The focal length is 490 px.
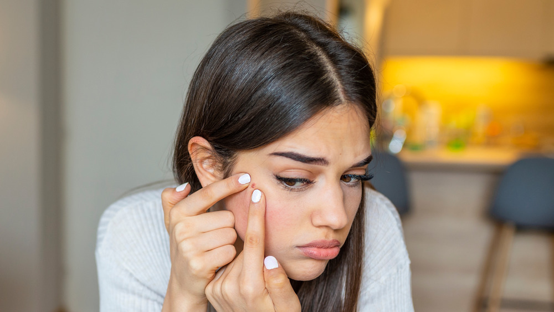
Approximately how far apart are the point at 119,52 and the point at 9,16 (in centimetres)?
46

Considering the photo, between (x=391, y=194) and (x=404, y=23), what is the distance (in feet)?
6.03

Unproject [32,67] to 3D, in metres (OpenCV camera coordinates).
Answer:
(-1.00, -0.36, 2.02)

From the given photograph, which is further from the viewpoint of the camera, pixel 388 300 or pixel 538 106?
pixel 538 106

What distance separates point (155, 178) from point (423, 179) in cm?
141

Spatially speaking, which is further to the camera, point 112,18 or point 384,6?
point 384,6

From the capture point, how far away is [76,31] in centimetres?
222

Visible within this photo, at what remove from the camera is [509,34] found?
358 cm

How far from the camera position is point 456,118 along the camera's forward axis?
376cm

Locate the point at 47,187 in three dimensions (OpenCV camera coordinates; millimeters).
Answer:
(-1014, 139, 2174)

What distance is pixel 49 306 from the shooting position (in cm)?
225

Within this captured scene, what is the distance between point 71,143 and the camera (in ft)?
7.47

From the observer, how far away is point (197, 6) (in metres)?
2.17

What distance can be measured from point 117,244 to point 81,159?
4.17 ft

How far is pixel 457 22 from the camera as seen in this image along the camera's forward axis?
11.9ft

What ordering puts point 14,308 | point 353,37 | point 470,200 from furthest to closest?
point 470,200
point 14,308
point 353,37

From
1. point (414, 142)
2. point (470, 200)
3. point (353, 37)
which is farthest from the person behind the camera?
point (414, 142)

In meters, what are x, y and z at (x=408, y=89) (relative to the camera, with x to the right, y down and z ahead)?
(1.01, -0.51, 3.79)

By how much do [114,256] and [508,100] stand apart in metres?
3.54

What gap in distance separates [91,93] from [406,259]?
65.8 inches

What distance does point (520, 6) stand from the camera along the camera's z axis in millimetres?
3557

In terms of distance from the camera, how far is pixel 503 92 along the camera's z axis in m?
3.84

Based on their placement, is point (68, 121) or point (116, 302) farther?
point (68, 121)
